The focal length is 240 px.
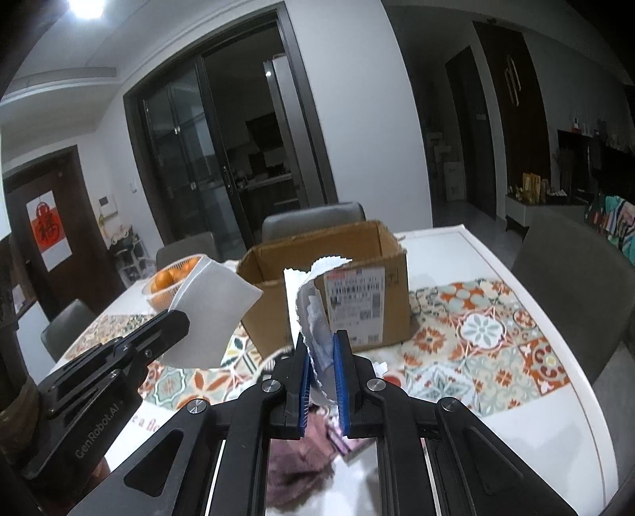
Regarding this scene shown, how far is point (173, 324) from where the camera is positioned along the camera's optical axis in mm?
128

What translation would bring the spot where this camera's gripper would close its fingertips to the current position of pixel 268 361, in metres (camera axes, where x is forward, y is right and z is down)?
(0.170, -0.069, 0.077)

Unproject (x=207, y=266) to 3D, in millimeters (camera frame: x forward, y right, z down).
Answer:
(145, -72, -5)

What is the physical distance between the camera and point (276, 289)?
0.29 meters

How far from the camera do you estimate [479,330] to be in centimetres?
31.7

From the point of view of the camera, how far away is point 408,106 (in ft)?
3.64

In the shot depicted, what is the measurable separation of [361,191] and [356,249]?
1117 millimetres

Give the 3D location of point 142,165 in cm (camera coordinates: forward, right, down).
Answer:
(150.1, -150.2, -91.0)

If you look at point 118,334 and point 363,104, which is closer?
point 118,334

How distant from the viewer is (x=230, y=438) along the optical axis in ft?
0.17

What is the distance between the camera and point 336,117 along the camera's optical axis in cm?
121.5

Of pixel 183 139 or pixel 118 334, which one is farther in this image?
pixel 183 139

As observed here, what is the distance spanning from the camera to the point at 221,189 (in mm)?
1663

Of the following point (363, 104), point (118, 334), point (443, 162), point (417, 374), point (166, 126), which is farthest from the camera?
point (443, 162)

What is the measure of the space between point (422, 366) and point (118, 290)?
8.310 feet

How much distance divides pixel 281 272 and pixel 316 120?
121.1 centimetres

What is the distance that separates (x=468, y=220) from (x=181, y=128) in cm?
300.7

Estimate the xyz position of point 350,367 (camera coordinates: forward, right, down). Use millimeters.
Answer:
(87, 11, 35)

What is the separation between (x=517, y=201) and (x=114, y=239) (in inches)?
146.50

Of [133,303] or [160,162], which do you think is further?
[160,162]

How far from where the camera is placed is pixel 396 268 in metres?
0.28

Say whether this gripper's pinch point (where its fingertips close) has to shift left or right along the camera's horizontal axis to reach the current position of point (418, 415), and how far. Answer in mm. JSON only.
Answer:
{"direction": "right", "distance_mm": 30}

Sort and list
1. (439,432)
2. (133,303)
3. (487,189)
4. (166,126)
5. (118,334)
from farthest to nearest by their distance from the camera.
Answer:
(487,189), (166,126), (133,303), (118,334), (439,432)

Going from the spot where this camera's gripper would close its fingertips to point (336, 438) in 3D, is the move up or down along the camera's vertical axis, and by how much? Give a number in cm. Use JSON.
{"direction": "down", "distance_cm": 13.6}

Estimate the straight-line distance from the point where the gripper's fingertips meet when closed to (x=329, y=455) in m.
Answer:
0.18

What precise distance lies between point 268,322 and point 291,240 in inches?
6.15

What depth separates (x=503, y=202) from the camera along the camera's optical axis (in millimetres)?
1959
